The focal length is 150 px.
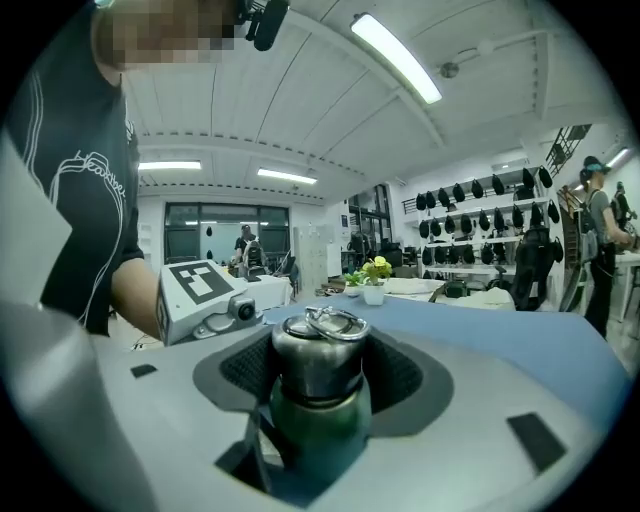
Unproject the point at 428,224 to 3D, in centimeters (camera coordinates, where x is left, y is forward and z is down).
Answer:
(-159.7, 191.2, -44.0)

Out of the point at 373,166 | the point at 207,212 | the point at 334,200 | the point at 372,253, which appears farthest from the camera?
the point at 372,253

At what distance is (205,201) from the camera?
133.29 inches

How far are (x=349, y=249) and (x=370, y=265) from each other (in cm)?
508.3

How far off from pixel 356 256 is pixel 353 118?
4.431m

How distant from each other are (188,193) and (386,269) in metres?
4.601

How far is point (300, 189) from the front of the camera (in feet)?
13.328

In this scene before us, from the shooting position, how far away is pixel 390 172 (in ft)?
9.573

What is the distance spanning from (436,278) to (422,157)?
2297 millimetres

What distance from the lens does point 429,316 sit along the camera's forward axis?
1.042ft

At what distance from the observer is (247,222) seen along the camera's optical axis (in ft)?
13.313

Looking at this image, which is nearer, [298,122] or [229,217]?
[298,122]

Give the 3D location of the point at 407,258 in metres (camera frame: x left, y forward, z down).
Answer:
(-3.907, 6.151, 0.179)

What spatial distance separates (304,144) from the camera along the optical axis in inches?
87.73

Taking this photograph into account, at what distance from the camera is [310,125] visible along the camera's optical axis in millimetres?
1815

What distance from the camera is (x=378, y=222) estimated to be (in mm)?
5954

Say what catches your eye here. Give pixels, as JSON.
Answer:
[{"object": "lid", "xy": [318, 361]}]

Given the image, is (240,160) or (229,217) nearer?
(240,160)
